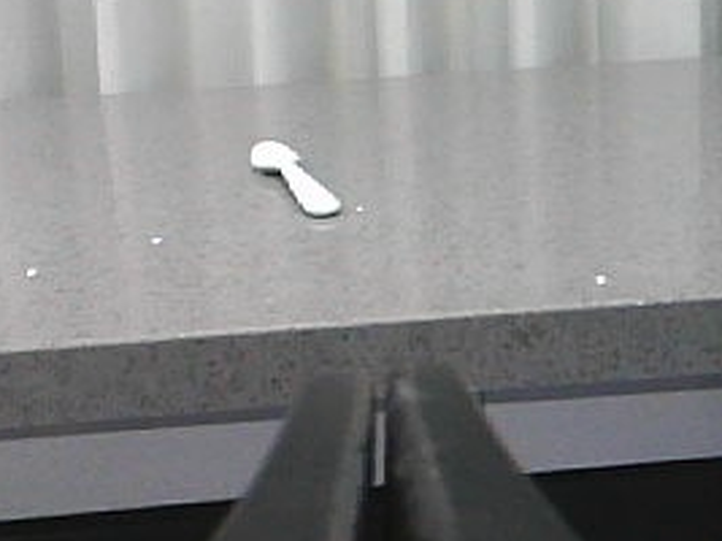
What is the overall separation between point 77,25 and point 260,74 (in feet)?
0.59

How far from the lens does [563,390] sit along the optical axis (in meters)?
0.65

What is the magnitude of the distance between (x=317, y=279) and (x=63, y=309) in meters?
0.13

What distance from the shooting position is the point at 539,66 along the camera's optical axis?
1.24 meters

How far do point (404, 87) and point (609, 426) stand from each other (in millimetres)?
570

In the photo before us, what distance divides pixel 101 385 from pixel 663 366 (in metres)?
0.26

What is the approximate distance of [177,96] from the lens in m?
1.18

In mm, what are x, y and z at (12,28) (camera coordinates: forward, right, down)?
(1220, -321, -222)

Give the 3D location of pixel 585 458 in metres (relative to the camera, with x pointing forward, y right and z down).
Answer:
(0.660, 0.108, 0.090)

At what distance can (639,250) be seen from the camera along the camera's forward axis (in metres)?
0.70

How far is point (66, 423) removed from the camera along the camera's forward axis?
0.63 meters

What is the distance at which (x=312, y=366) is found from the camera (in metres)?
0.63

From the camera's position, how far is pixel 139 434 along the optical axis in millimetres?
639

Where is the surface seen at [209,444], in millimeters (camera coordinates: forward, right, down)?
(644, -71, 81)

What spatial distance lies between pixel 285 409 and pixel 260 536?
0.56 m

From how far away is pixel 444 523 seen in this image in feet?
0.30

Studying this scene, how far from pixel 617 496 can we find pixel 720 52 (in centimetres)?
72.2

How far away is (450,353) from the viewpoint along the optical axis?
630 mm
